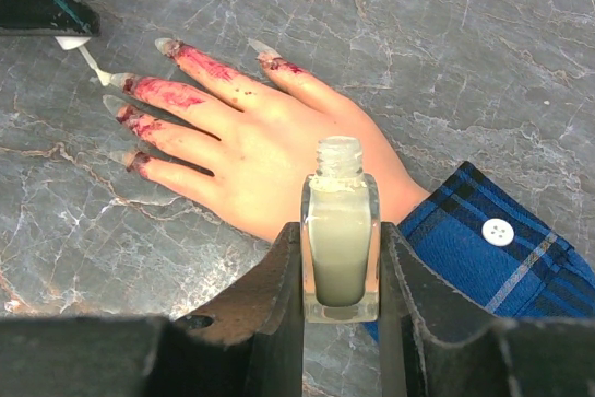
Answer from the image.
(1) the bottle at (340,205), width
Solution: 1.9 cm
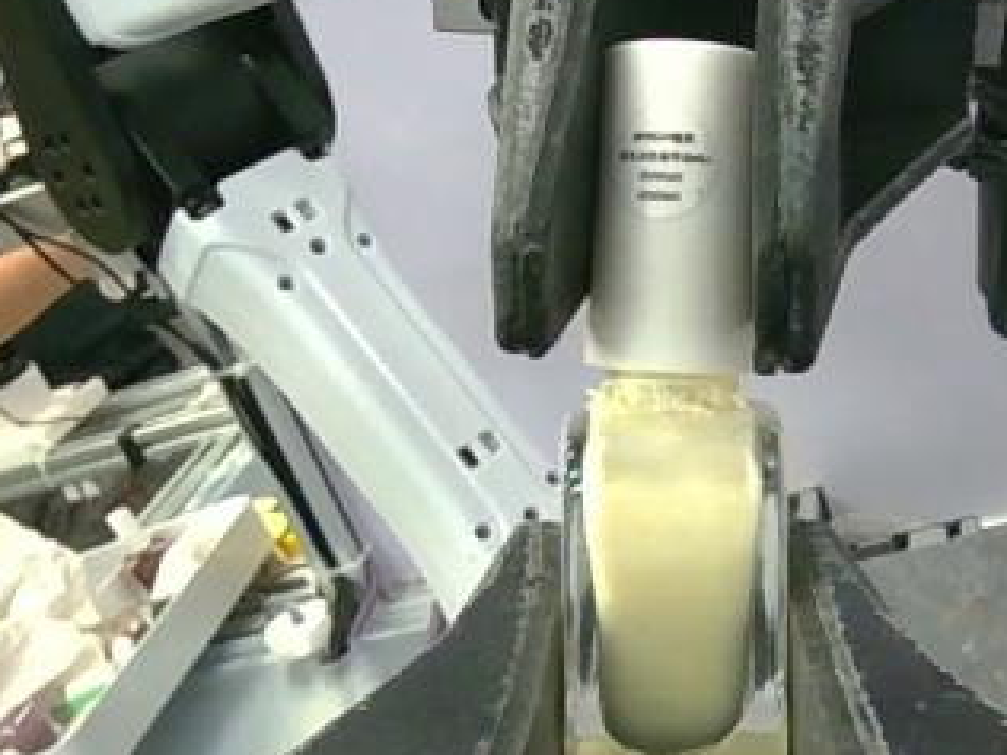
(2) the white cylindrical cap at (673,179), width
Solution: 1.4 cm
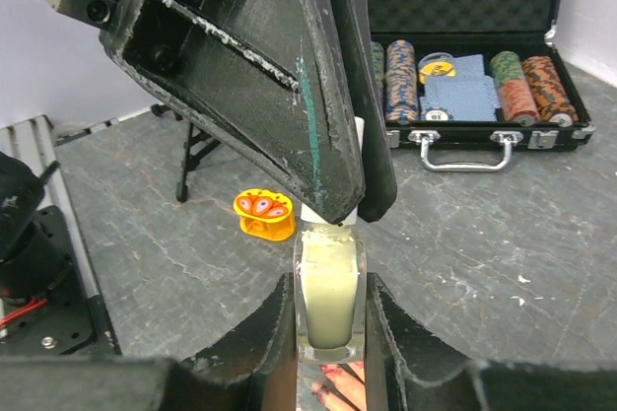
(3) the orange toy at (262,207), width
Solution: 6.4 cm
